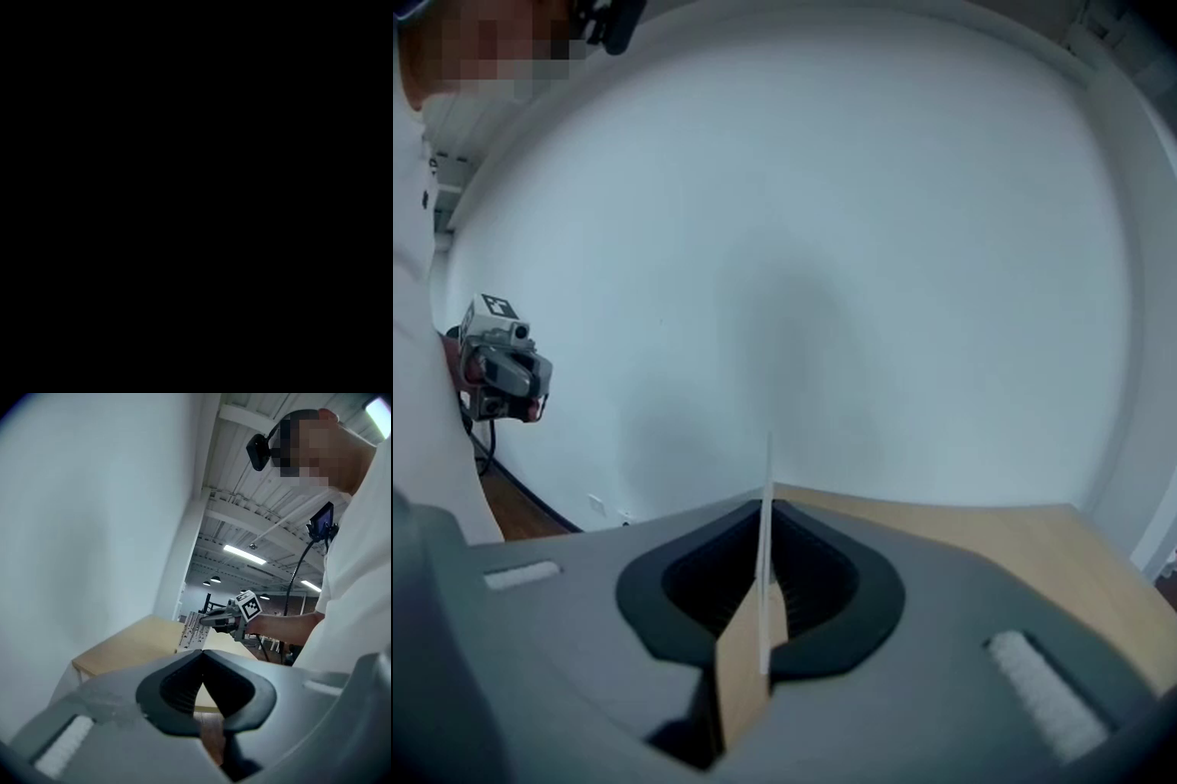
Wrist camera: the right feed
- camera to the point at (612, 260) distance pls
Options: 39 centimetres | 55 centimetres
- 55 centimetres
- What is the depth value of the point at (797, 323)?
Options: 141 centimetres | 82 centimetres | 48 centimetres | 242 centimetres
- 48 centimetres
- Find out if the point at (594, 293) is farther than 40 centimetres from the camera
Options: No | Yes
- Yes
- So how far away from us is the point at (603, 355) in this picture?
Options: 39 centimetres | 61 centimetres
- 61 centimetres
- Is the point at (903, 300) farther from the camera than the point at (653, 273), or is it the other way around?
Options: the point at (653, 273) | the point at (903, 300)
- the point at (653, 273)
